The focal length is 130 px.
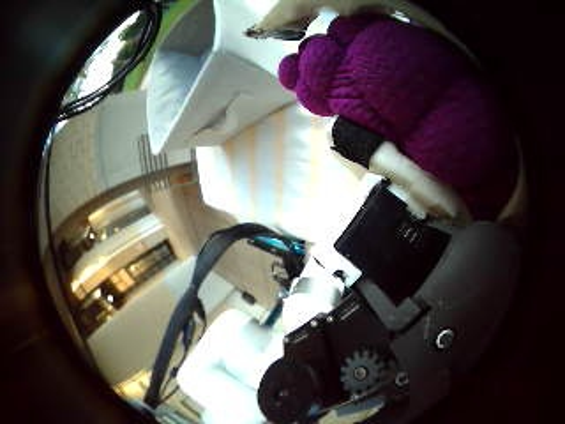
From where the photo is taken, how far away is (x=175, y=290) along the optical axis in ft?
8.432

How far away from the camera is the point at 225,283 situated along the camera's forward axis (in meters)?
2.932

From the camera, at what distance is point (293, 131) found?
0.201 m

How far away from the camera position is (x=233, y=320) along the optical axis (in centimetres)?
14.6

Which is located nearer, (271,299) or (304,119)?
(304,119)

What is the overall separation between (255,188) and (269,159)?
0.073 meters

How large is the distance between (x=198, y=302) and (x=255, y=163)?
27.4 centimetres

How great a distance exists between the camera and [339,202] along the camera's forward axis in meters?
0.212

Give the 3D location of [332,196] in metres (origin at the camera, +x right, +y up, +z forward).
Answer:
(0.086, 0.019, 0.214)

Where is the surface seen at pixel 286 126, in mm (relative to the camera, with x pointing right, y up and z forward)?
(9, 138, 203)

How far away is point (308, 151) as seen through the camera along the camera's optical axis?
20.4 centimetres

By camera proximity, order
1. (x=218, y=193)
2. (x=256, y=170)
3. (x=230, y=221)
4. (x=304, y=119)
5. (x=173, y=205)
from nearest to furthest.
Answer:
(x=304, y=119) < (x=256, y=170) < (x=218, y=193) < (x=230, y=221) < (x=173, y=205)

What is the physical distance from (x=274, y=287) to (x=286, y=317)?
2.041 meters

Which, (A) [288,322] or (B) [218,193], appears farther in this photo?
(B) [218,193]

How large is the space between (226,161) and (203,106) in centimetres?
19.6

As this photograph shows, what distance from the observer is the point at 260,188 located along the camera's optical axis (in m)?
0.280

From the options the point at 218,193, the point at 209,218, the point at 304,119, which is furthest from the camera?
the point at 209,218

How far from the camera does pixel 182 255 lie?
13.724 feet

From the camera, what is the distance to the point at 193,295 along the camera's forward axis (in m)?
0.156

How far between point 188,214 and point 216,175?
2870mm

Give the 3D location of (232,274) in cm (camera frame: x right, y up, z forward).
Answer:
(-104.0, -140.1, 257.3)

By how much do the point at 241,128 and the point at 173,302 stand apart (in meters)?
4.056

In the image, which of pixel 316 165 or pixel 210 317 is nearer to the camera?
pixel 316 165
